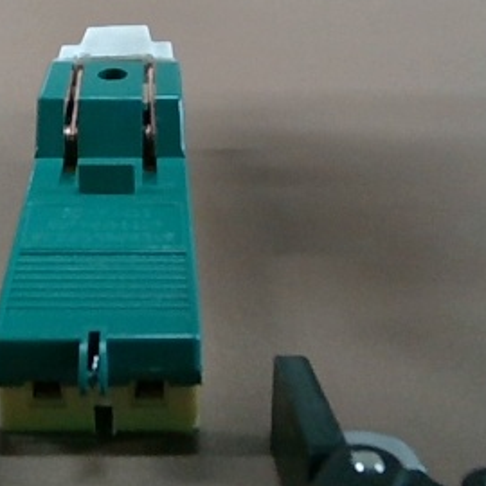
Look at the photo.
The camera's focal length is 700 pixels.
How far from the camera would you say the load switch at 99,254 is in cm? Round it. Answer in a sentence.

The load switch at 99,254 sits about 16 centimeters away.

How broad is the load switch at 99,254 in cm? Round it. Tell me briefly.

Maybe 4 centimeters.

